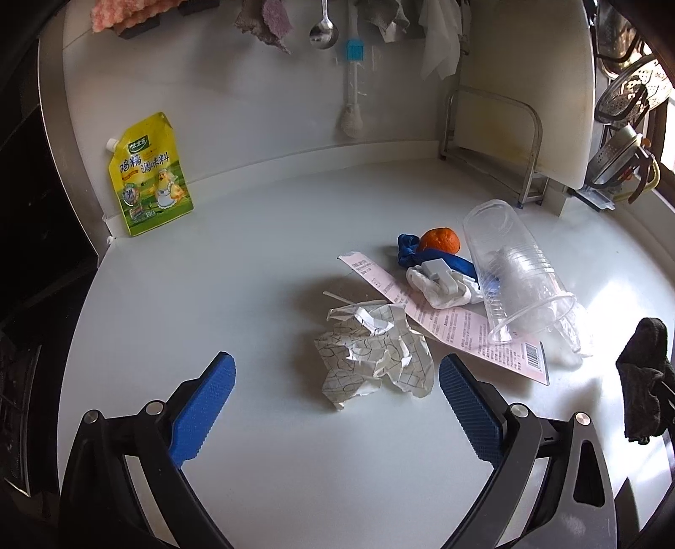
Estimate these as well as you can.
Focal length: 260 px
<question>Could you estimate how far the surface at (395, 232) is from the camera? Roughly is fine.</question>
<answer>It's 0.29 m away.</answer>
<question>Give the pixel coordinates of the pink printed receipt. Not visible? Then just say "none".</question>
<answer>(460, 327)</answer>
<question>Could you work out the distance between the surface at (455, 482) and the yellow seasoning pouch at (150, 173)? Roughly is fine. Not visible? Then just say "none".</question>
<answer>I'd say 0.50 m.</answer>
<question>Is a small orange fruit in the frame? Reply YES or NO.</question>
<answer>YES</answer>
